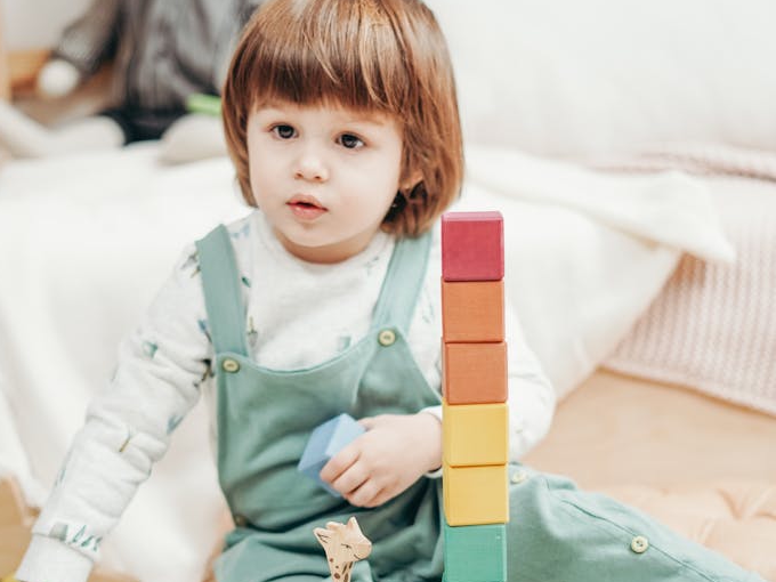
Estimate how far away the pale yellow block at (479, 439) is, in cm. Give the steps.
Endpoints: (443, 435), (508, 435)
Actual size ≈ 3.9 cm
Size in pixels = 508 - 443 = 65 px
Focal length ≈ 1410 px
Distance from the camera = focal length × actual size / size in pixels = 1410 × 3.9 / 65 = 84.6 cm
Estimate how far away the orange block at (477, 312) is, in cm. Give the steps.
Endpoints: (441, 312), (504, 312)
Actual size ≈ 3.6 cm
Size in pixels = 504 - 441 = 63 px
Distance from the camera = focal length × actual size / size in pixels = 1410 × 3.6 / 63 = 80.6 cm
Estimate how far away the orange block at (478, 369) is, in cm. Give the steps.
Endpoints: (443, 373), (507, 373)
Actual size ≈ 3.8 cm
Size in pixels = 507 - 443 = 64 px
Distance from the camera = focal length × actual size / size in pixels = 1410 × 3.8 / 64 = 83.7 cm
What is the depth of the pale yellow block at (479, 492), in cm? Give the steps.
Endpoints: (443, 496), (508, 496)
Actual size ≈ 3.9 cm
Size in pixels = 508 - 443 = 65 px
Distance from the camera = focal length × actual size / size in pixels = 1410 × 3.9 / 65 = 84.6 cm
